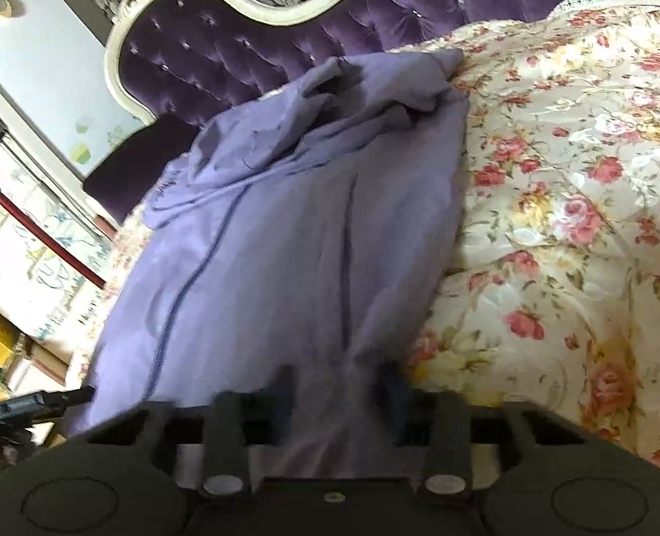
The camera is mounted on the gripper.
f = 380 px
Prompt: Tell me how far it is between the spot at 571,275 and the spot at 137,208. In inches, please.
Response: 35.9 in.

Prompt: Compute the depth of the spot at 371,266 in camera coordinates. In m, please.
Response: 0.183 m.

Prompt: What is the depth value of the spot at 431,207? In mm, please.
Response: 189 mm.

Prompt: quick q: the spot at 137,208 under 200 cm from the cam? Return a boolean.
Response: True

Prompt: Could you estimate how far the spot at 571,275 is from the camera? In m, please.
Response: 0.137 m.

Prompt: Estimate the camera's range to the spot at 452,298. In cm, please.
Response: 16.3 cm.

